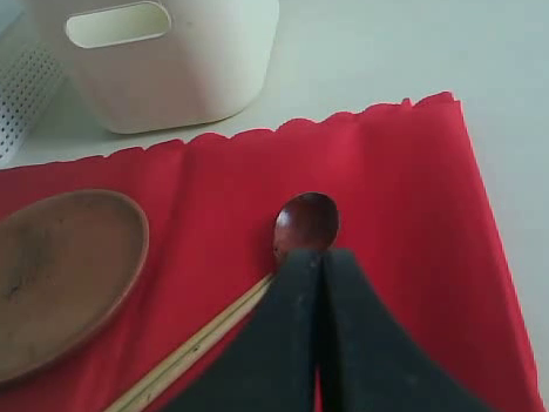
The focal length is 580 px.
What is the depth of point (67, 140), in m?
0.52
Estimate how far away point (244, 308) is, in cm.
32.4
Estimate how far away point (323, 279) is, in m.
0.10
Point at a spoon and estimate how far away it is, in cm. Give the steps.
Position in the image: (306, 224)
Edges: (274, 234), (338, 213)
Apparent size = √((338 - 274)² + (234 - 213)²) = 67 px
Actual size ≈ 4.2 cm
Distance = focal length × actual size / apparent size = 580 × 4.2 / 67 = 36.4 cm
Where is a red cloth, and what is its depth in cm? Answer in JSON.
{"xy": [397, 166], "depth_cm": 38.3}
